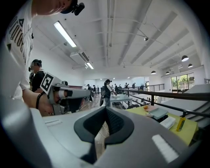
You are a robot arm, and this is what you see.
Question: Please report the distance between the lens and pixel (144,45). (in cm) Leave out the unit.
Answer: 246.4

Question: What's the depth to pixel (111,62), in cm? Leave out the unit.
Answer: 469.8

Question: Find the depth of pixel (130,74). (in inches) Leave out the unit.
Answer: 197.2

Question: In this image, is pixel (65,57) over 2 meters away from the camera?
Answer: Yep.

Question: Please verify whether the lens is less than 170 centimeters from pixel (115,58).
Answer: Nope.

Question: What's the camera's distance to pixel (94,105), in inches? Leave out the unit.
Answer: 126.3

